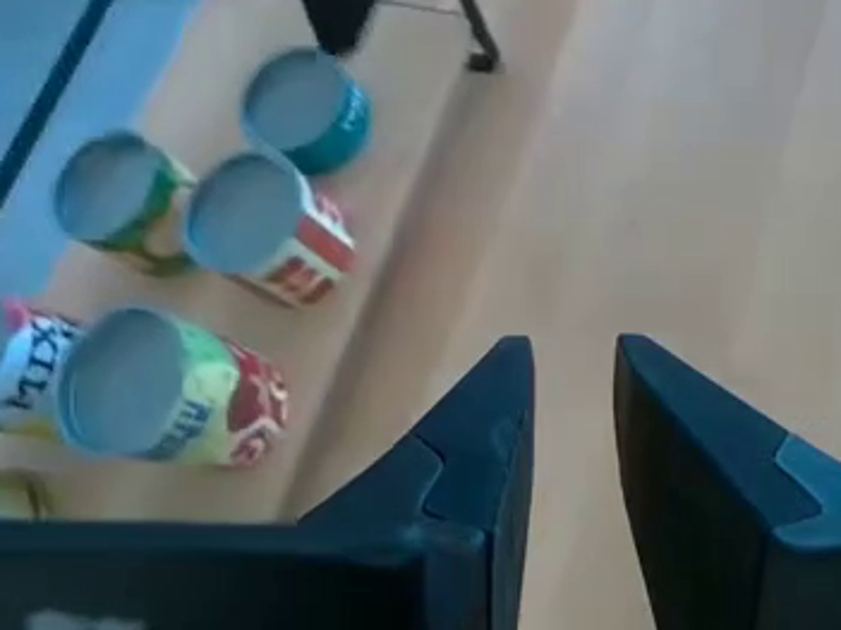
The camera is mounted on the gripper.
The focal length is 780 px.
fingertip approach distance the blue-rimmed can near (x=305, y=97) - 32.2 centimeters.
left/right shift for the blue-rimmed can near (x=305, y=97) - 11.4 centimeters left.
